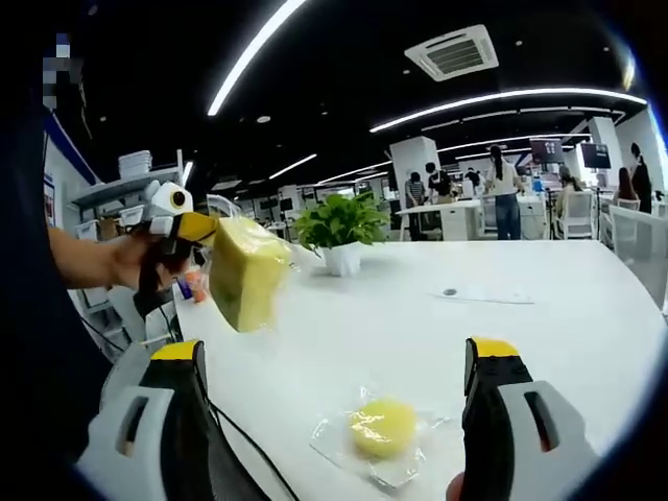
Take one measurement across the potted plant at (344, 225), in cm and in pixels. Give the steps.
Physical size ≈ 28.6 cm
Opposite edges: (321, 250), (371, 198)
Size in pixels = sqrt((371 - 321)^2 + (250 - 198)^2) = 72 px
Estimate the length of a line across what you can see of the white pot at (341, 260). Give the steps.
Physical size ≈ 13.8 cm
Opposite edges: (325, 264), (359, 257)
Size in pixels = sqrt((359 - 325)^2 + (264 - 257)^2) = 35 px
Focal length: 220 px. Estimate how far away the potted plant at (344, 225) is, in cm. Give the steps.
Depth = focal length * physical size / size in pixels = 220 * 28.6 / 72 = 87.4 cm
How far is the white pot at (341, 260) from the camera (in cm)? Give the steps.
Depth = focal length * physical size / size in pixels = 220 * 13.8 / 35 = 86.7 cm
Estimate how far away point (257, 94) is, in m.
2.383
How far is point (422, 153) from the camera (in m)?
5.035
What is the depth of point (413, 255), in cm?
95.9
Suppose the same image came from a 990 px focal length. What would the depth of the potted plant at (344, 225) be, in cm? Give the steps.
Depth = focal length * physical size / size in pixels = 990 * 28.6 / 72 = 393.2 cm
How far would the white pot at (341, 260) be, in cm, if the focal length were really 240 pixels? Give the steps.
Depth = focal length * physical size / size in pixels = 240 * 13.8 / 35 = 94.6 cm
